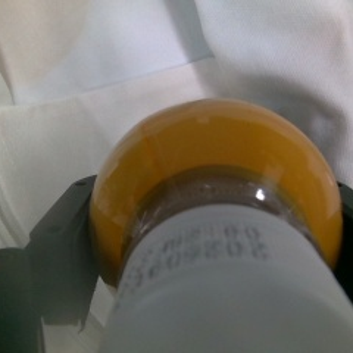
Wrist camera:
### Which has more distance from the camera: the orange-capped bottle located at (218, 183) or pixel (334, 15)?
pixel (334, 15)

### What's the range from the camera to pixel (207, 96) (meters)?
around 0.19 m

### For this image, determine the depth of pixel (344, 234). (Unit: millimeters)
around 83 mm

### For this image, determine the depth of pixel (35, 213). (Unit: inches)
around 7 in

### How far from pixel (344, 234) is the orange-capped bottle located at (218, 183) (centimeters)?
around 4 cm

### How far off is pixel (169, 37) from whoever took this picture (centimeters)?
around 18 cm

